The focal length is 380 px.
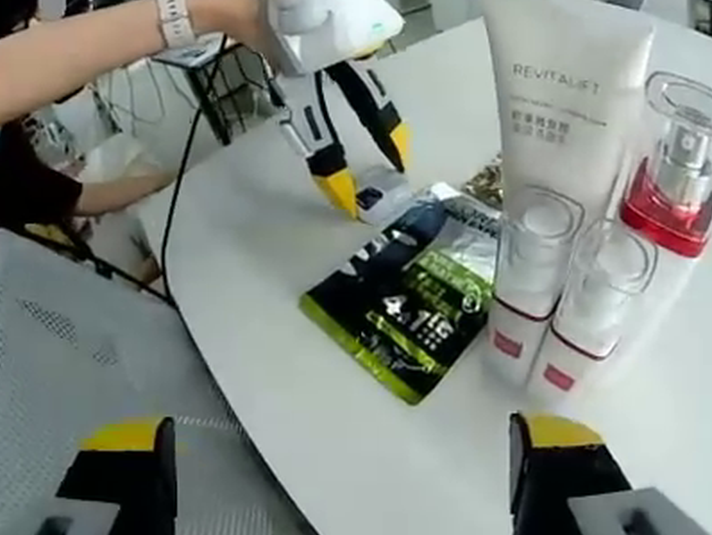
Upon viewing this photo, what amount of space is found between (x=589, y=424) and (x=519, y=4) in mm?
202

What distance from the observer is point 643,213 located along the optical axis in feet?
0.327

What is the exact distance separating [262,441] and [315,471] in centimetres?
4.1

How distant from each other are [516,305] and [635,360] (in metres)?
0.124

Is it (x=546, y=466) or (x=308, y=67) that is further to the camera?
(x=308, y=67)

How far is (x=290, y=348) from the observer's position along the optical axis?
0.251m

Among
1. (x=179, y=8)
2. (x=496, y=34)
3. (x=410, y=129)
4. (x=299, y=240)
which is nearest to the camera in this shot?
(x=496, y=34)

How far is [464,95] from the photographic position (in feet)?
1.383

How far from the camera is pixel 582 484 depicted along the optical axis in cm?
6.8

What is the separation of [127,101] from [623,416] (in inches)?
72.85

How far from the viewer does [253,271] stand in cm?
30.8

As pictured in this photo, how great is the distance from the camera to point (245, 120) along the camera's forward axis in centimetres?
205.2

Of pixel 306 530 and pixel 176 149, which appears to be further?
pixel 176 149

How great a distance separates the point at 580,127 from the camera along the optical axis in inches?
4.11

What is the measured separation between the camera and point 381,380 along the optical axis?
219 millimetres

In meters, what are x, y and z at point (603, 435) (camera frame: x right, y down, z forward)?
(0.136, 0.093, 0.160)

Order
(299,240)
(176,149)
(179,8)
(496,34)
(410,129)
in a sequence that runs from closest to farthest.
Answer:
(496,34) < (179,8) < (299,240) < (410,129) < (176,149)

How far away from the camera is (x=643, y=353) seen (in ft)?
0.591

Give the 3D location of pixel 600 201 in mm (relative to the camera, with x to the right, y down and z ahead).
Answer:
(89, -23, 115)

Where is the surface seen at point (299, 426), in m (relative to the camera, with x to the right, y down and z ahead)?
(-0.033, 0.096, 0.212)

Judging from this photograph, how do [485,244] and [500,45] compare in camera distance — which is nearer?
[500,45]

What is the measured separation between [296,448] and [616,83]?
23.1 cm
